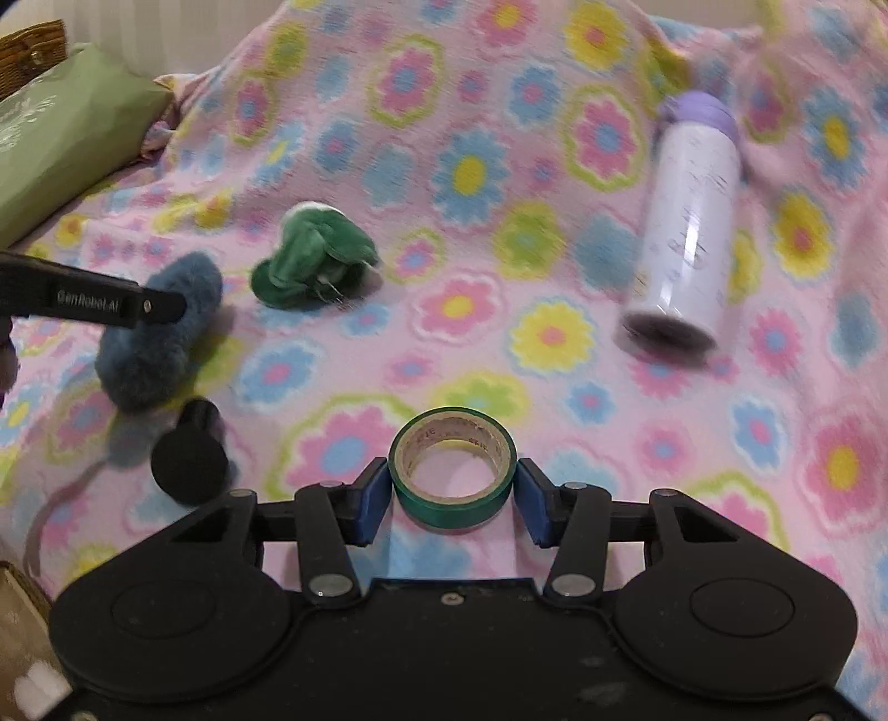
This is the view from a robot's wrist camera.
<question>I'd like to know the width of the green tape roll seen at (436, 426). Tell me briefly.</question>
<answer>Best guess: 4.1 cm.</answer>
<question>What is the depth value of the green tape roll seen at (436, 426)? Tell me briefly.</question>
<answer>14.9 cm, roughly.</answer>
